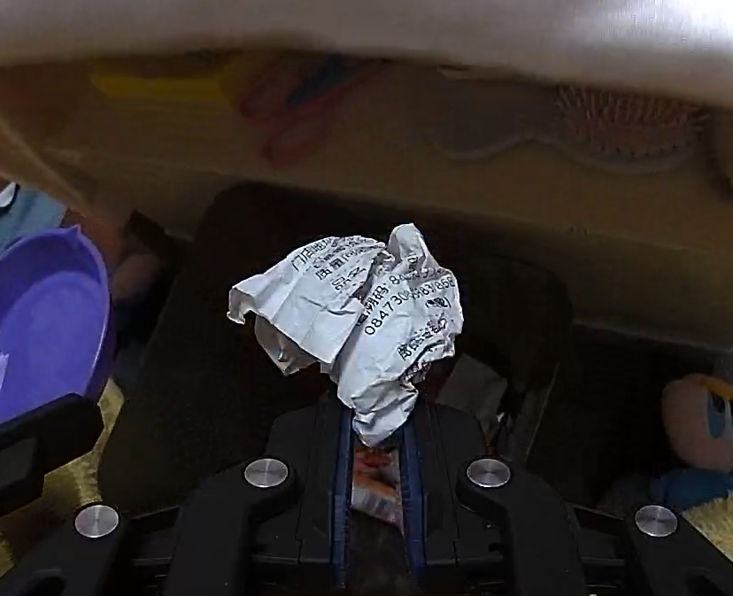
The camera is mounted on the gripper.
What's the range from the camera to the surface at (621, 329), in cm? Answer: 38.2 cm
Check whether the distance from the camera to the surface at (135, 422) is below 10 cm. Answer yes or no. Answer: no
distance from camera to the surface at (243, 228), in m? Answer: 0.280 m
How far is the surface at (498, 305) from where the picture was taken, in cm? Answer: 23.2 cm
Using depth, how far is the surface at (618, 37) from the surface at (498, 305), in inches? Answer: 6.1 in
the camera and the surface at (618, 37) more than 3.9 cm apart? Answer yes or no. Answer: yes
